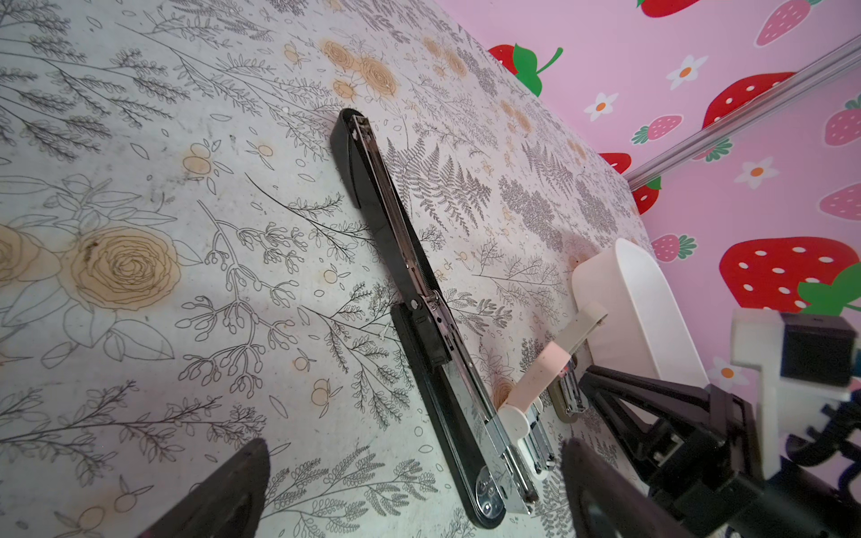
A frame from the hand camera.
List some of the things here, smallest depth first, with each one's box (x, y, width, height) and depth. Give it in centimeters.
1. black long-arm stapler: [330, 109, 276, 419], 18.6 cm
2. white plastic bin: [571, 239, 138, 148], 30.8 cm

